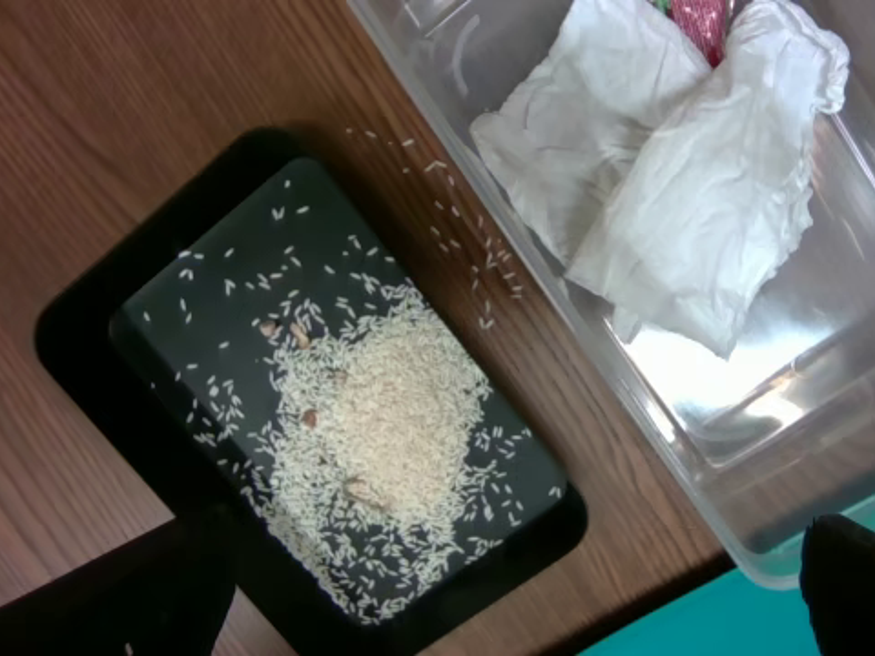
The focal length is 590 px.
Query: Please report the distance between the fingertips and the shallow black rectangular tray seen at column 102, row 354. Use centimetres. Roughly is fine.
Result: About 35 cm straight-line.
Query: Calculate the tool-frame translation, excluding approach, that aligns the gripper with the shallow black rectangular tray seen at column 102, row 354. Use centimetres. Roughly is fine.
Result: You'd move 24 cm left and 9 cm down.
